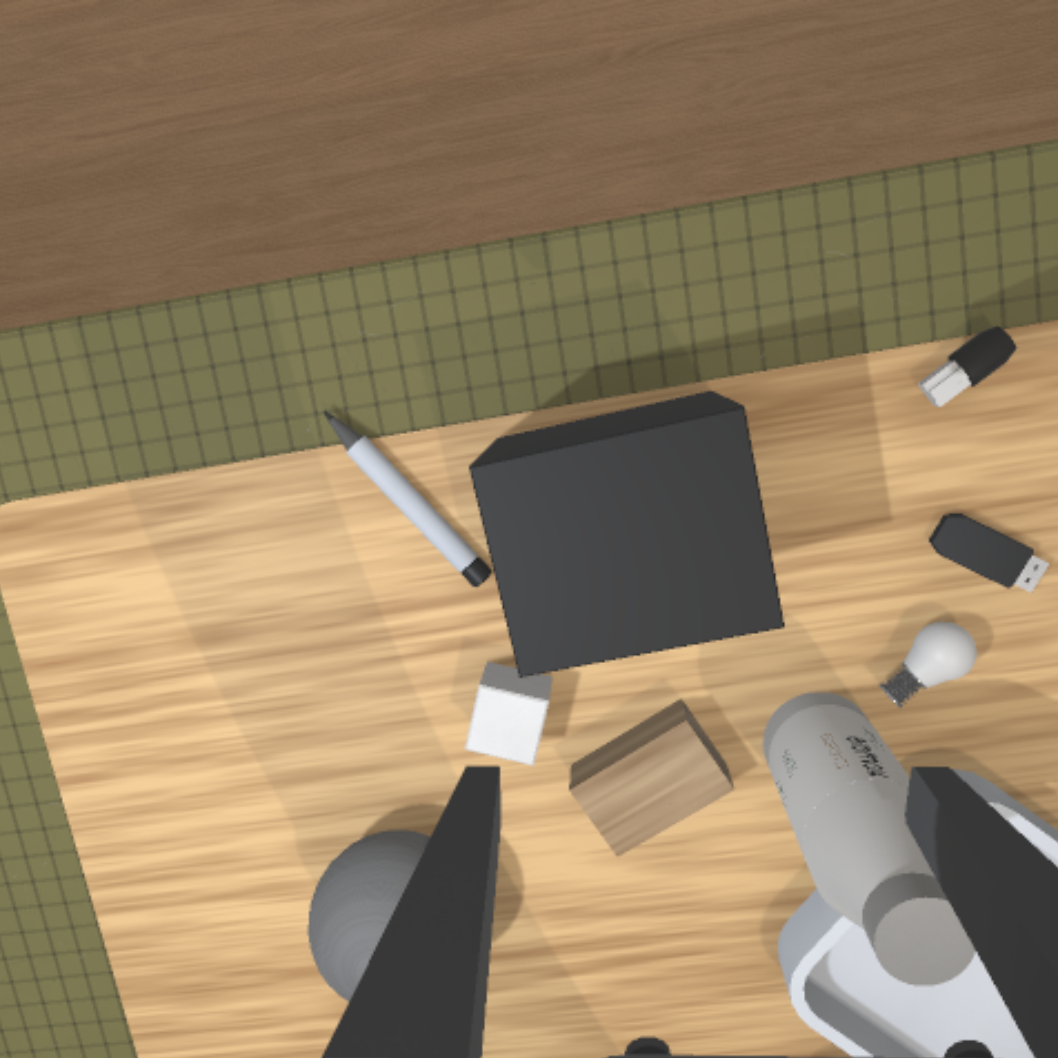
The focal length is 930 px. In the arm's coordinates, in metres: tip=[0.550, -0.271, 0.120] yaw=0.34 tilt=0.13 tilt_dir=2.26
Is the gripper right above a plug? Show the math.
Plug: at (987, 552)
Where the gripper would land: (655, 586)
Gap right in the picture ≈ 0.142 m
Gap up in the picture ≈ -0.008 m (as if seen from straight overhead; perspective puts the point's pixel above the landing spot)
Picture right, in the arm's axes = (cos(yaw), sin(yaw)) = (cos(0.34), sin(0.34)) = (0.943, 0.333)
Picture up, in the arm's axes = (-sin(yaw), cos(yaw)) = (-0.333, 0.943)
Move = gap right × picture right + gap up × picture up = 0.142 × (0.943, 0.333) + (-0.008) × (-0.333, 0.943) = (0.137, 0.040) m
New position = tip + move = (0.550, -0.271) + (0.137, 0.040) = (0.687, -0.231) m
Distance to move = √(0.137² + 0.040²) = 0.143 m
Lined up (within 0.02 m)? 0.143 ≥ 0.02, so no
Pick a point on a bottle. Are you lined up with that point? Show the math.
Bottle: at (863, 836)
Where the gripper would land: (655, 586)
Gap right in the picture ≈ 0.068 m
Gap up in the picture ≈ -0.081 m
Picture right, in the arm's axes = (cos(yaw), sin(yaw)) = (cos(0.34), sin(0.34)) = (0.943, 0.333)
Picture up, in the arm's axes = (-sin(yaw), cos(yaw)) = (-0.333, 0.943)
Move = gap right × picture right + gap up × picture up = 0.068 × (0.943, 0.333) + (-0.081) × (-0.333, 0.943) = (0.091, -0.054) m
New position = tip + move = (0.550, -0.271) + (0.091, -0.054) = (0.641, -0.325) m
Distance to move = √(0.091² + (-0.054)²) = 0.106 m
Lined up (within 0.02 m)? 0.106 ≥ 0.02, so no
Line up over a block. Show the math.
Block: at (510, 714)
Where the gripper would land: (655, 586)
Gap right in the picture ≈ -0.057 m
Gap up in the picture ≈ -0.073 m
Picture right, in the arm's axes = (cos(yaw), sin(yaw)) = (cos(0.34), sin(0.34)) = (0.943, 0.333)
Picture up, in the arm's axes = (-sin(yaw), cos(yaw)) = (-0.333, 0.943)
Move = gap right × picture right + gap up × picture up = -0.057 × (0.943, 0.333) + (-0.073) × (-0.333, 0.943) = (-0.029, -0.088) m
New position = tip + move = (0.550, -0.271) + (-0.029, -0.088) = (0.521, -0.359) m
Distance to move = √((-0.029)² + (-0.088)²) = 0.093 m
Lined up before moving (within 0.02 m)? 0.093 ≥ 0.02, so no
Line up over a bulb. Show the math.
Bulb: at (932, 661)
Where the gripper would land: (655, 586)
Gap right in the picture ≈ 0.118 m
Gap up in the picture ≈ -0.051 m
Picture right, in the arm's axes = (cos(yaw), sin(yaw)) = (cos(0.34), sin(0.34)) = (0.943, 0.333)
Picture up, in the arm's axes = (-sin(yaw), cos(yaw)) = (-0.333, 0.943)
Move = gap right × picture right + gap up × picture up = 0.118 × (0.943, 0.333) + (-0.051) × (-0.333, 0.943) = (0.128, -0.009) m
New position = tip + move = (0.550, -0.271) + (0.128, -0.009) = (0.678, -0.280) m
Distance to move = √(0.128² + (-0.009)²) = 0.128 m
Lined up before moving (within 0.02 m)? 0.128 ≥ 0.02, so no
